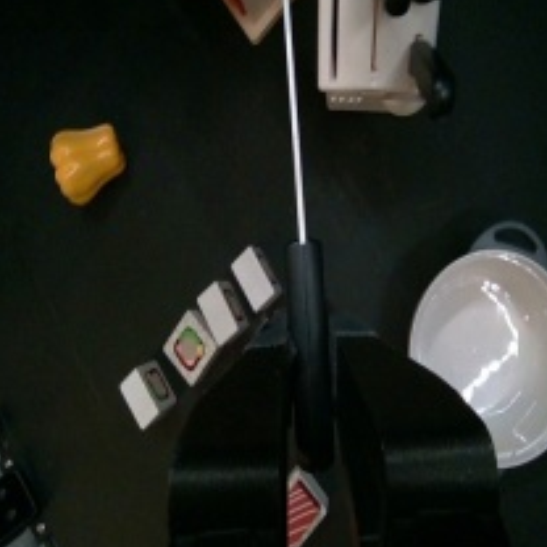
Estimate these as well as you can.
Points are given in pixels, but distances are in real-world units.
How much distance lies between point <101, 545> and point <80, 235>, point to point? 22.9 centimetres
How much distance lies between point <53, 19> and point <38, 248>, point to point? 17.5 centimetres
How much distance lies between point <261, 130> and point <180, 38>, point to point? 10.7 centimetres
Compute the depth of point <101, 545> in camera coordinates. 40.5 centimetres
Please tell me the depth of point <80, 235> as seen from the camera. 41.5 centimetres
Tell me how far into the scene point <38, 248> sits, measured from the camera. 42.6 centimetres
